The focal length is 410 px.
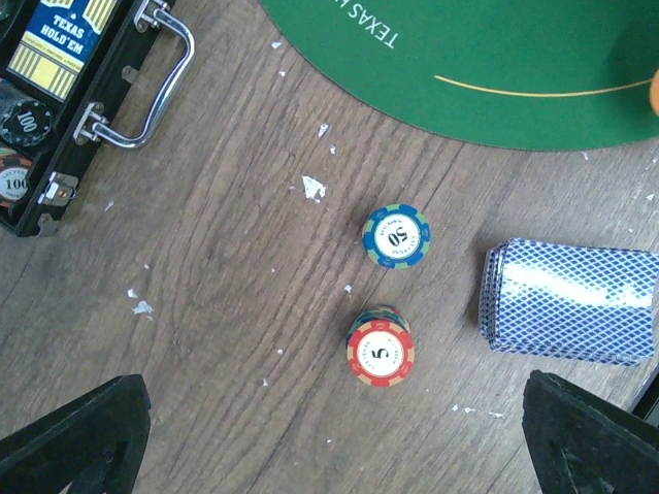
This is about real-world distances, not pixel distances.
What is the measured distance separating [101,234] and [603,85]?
0.381 meters

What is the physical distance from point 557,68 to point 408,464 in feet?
0.942

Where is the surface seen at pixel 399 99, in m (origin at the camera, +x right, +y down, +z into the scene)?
(0.049, -0.103, 0.283)

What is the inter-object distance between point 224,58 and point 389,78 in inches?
5.04

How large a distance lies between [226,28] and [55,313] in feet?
0.877

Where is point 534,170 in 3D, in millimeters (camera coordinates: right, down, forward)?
(138, -51, 268)

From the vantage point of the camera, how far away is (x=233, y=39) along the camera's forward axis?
1.012 ft

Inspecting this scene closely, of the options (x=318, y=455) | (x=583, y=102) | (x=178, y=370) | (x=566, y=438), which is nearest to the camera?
(x=566, y=438)

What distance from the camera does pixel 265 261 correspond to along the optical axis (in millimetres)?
300

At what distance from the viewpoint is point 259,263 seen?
0.301m

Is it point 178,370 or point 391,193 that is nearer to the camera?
point 391,193

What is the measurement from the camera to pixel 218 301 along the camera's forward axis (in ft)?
1.003

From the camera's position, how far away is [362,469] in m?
0.284

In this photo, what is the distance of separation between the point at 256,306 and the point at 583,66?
0.277m

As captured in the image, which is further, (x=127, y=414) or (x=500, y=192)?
(x=500, y=192)

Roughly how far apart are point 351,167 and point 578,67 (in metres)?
0.163

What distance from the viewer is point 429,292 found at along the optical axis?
0.279 metres

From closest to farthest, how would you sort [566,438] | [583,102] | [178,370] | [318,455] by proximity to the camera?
[566,438] → [583,102] → [318,455] → [178,370]

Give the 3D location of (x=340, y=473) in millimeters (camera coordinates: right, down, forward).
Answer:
(8, 163, 286)

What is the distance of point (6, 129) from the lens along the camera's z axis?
301 millimetres

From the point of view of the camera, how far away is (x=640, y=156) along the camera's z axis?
0.844ft

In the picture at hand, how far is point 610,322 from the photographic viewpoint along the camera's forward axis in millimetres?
228
